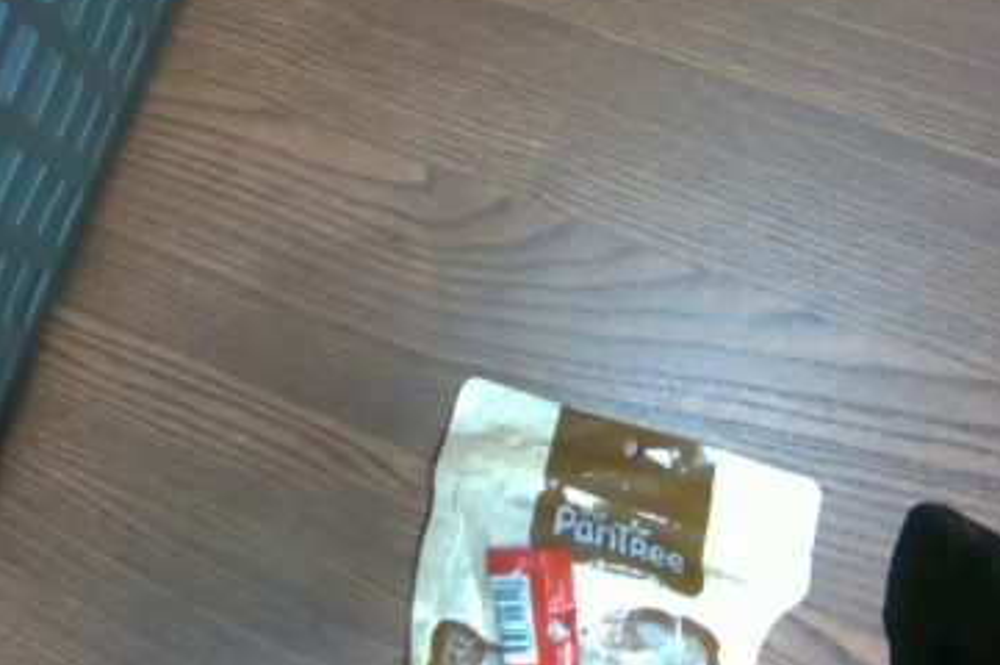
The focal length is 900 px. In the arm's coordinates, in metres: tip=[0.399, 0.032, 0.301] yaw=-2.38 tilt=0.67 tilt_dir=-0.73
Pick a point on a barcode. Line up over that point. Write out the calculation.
Barcode: pixel (513, 608)
Going straight down, the gripper lands at: (431, 459)
Error right in the image ≈ 0.034 m
Error up in the image ≈ -0.056 m
Image right, in the arm's axes = (cos(yaw), sin(yaw)) = (cos(-2.38), sin(-2.38)) = (-0.724, -0.690)
Image up, in the arm's axes = (-sin(yaw), cos(yaw)) = (0.690, -0.724)
Move = error right × image right + error up × image up = 0.034 × (-0.724, -0.690) + (-0.056) × (0.690, -0.724) = (-0.063, 0.017) m
New position = tip + move = (0.399, 0.032) + (-0.063, 0.017) = (0.336, 0.049) m
Length of the move = √((-0.063)² + 0.017²) = 0.065 m
Lined up already (within 0.02 m)? 0.065 ≥ 0.02, so no
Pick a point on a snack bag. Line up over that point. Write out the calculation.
Snack bag: pixel (619, 538)
Going straight down, the gripper lands at: (431, 459)
Error right in the image ≈ 0.076 m
Error up in the image ≈ -0.029 m
Image right, in the arm's axes = (cos(yaw), sin(yaw)) = (cos(-2.38), sin(-2.38)) = (-0.724, -0.690)
Image up, in the arm's axes = (-sin(yaw), cos(yaw)) = (0.690, -0.724)
Move = error right × image right + error up × image up = 0.076 × (-0.724, -0.690) + (-0.029) × (0.690, -0.724) = (-0.075, -0.031) m
New position = tip + move = (0.399, 0.032) + (-0.075, -0.031) = (0.324, 0.001) m
Length of the move = √((-0.075)² + (-0.031)²) = 0.081 m
Lined up already (within 0.02 m)? 0.081 ≥ 0.02, so no
